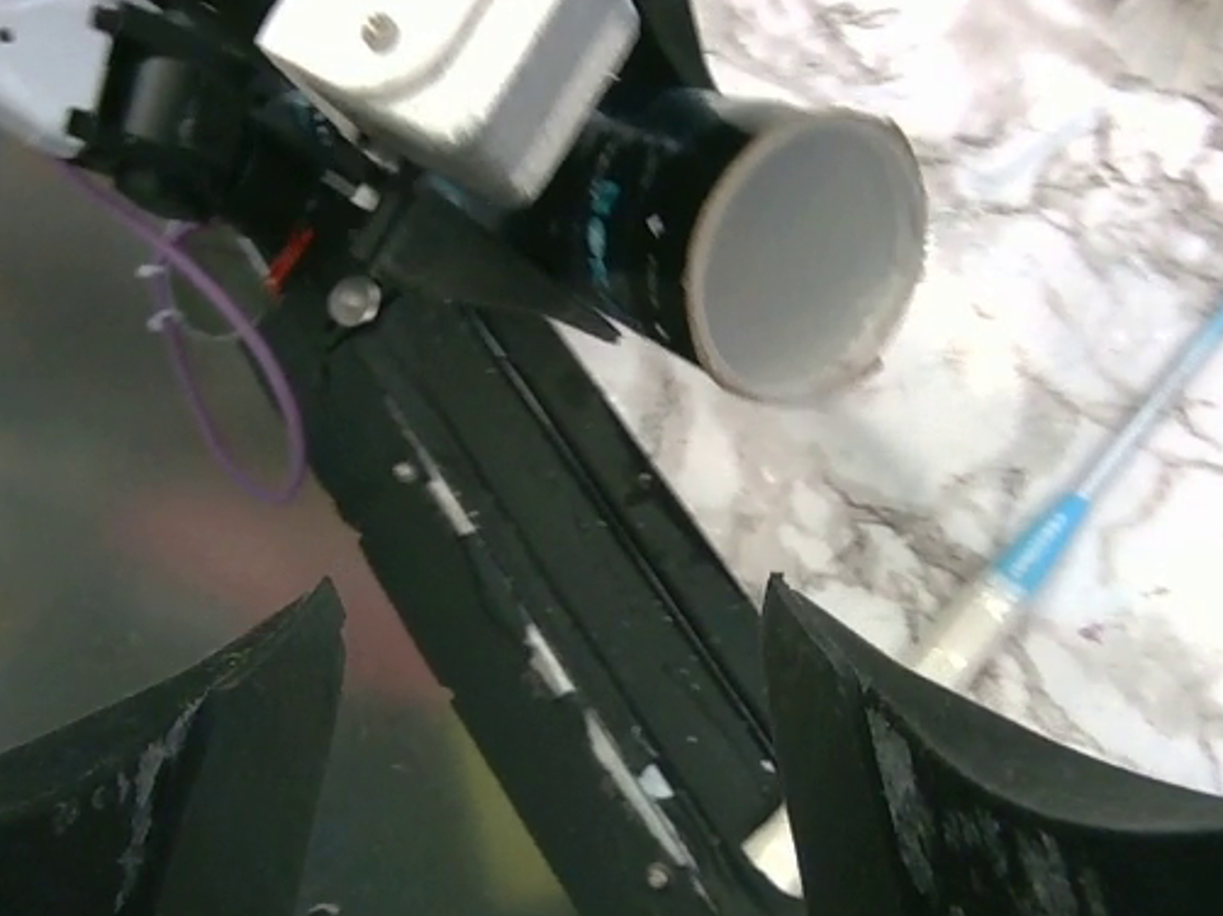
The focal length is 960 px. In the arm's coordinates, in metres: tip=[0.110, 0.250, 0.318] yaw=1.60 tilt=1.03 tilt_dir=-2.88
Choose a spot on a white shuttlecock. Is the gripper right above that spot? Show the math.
White shuttlecock: pixel (1212, 10)
Going straight down, the gripper lands at: (823, 589)
Error right in the image ≈ 0.170 m
Error up in the image ≈ 0.233 m
Image right, in the arm's axes = (cos(yaw), sin(yaw)) = (cos(1.60), sin(1.60)) = (-0.029, 1.000)
Image up, in the arm's axes = (-sin(yaw), cos(yaw)) = (-1.000, -0.029)
Move = error right * image right + error up * image up = 0.170 * (-0.029, 1.000) + 0.233 * (-1.000, -0.029) = (-0.238, 0.163) m
New position = tip + move = (0.110, 0.250) + (-0.238, 0.163) = (-0.128, 0.413) m
Distance to move = sqrt((-0.238)^2 + 0.163^2) = 0.288 m
Lined up (within 0.02 m)? 0.288 >= 0.02, so no
